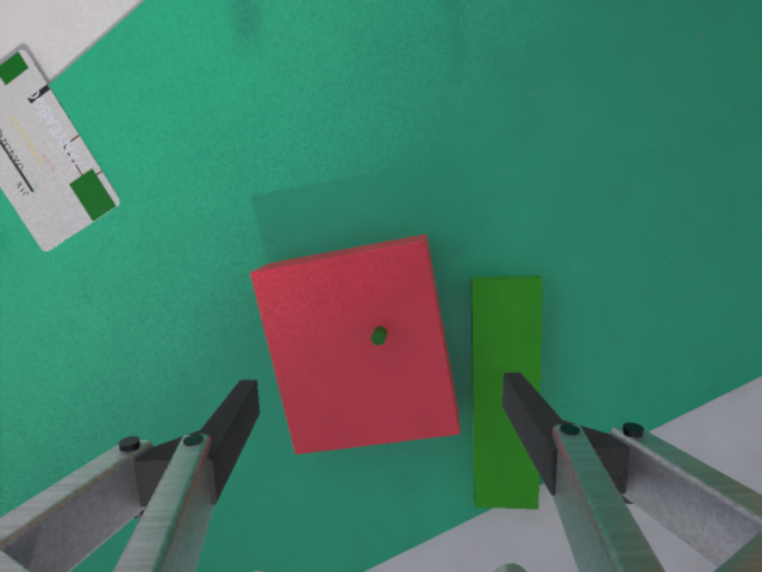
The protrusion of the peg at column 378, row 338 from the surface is 0.009m.
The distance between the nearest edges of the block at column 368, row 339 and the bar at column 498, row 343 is 0.007m.
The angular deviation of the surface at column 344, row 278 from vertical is 90°.
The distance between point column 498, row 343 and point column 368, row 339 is 0.063m.
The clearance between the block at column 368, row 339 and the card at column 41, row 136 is 0.082m.
